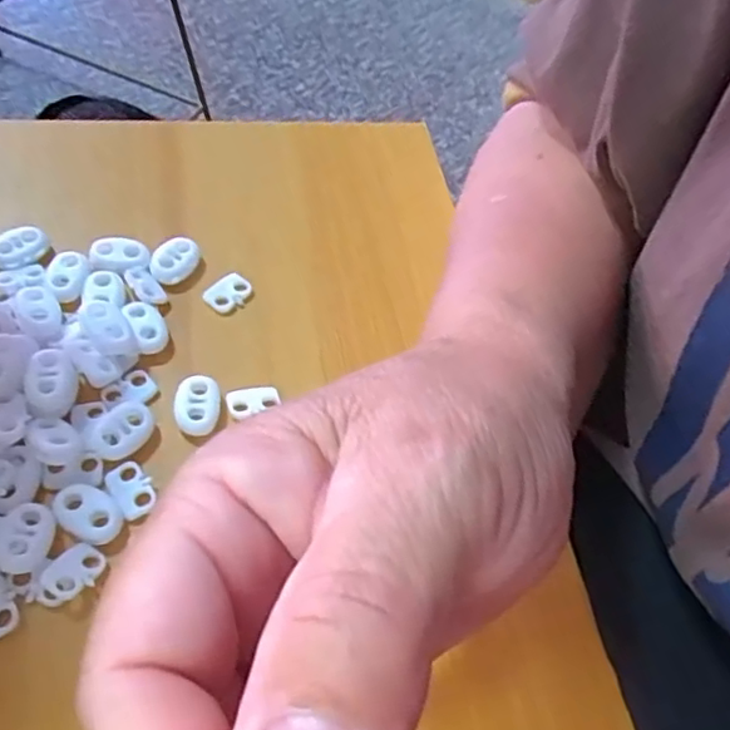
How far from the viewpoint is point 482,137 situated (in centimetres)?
128.5

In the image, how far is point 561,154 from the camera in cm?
26.3

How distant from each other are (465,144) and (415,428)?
120.0cm

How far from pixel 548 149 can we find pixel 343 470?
0.191 metres

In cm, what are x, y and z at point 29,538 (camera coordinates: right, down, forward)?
(-9.7, 5.0, 19.6)

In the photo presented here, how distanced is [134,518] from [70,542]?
0.020 metres

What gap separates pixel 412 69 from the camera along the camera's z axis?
1351 mm

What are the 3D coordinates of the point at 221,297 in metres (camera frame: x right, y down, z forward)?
(-0.055, -0.025, 0.269)

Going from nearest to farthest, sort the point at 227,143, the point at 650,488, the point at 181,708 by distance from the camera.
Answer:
the point at 181,708 < the point at 650,488 < the point at 227,143

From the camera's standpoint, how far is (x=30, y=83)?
122.3cm

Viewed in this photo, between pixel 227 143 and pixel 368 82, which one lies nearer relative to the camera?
pixel 227 143

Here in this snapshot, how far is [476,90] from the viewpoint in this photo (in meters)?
1.334

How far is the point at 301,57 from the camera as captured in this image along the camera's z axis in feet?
4.389

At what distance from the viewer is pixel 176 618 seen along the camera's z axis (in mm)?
100

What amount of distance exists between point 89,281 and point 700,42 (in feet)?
0.678

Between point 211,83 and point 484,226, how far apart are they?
3.820 ft

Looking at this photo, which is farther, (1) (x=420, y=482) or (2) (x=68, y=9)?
(2) (x=68, y=9)

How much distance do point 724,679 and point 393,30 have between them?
55.64 inches

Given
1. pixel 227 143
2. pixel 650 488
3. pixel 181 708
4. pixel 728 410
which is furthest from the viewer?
pixel 227 143

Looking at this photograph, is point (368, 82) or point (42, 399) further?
point (368, 82)

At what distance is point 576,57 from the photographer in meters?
0.254

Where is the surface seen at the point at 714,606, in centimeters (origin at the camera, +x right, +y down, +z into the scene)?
(8.6, 6.0, 17.8)

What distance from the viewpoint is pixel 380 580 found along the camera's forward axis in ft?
0.304
